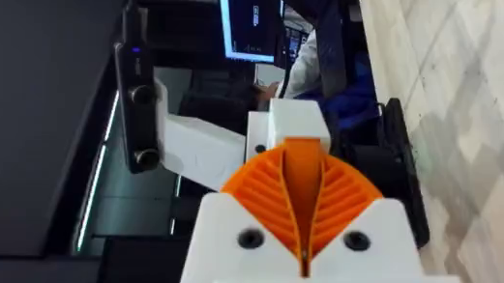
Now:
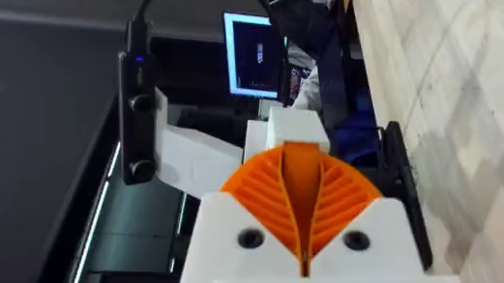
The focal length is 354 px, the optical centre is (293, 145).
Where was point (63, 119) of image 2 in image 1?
[55, 85]
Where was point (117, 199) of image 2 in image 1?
[116, 162]
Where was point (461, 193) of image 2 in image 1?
[461, 176]
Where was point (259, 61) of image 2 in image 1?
[255, 24]
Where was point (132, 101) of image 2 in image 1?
[131, 93]
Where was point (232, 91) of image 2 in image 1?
[227, 55]
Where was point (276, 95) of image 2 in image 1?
[272, 59]
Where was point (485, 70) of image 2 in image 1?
[490, 55]
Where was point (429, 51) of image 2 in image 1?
[434, 29]
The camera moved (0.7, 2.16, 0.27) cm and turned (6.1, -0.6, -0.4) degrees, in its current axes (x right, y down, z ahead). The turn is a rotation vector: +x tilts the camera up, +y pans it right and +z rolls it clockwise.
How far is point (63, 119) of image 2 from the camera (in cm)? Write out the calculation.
Match in image 1: (55, 85)
Lens distortion: small
Corrected for the turn = (55, 85) rotated by (-6.1, 0.6, 0.4) degrees = (64, 122)
Shift in y = 122 − 119 = 3 px, too small to triangulate
Depth ≈ 271.6 cm
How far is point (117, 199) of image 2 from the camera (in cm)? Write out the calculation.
Match in image 1: (116, 162)
Lens distortion: small
Corrected for the turn = (116, 162) rotated by (-6.1, 0.6, 0.4) degrees = (119, 199)
Shift in x = 119 − 117 = 2 px, too small to triangulate
Depth ≈ 353.8 cm
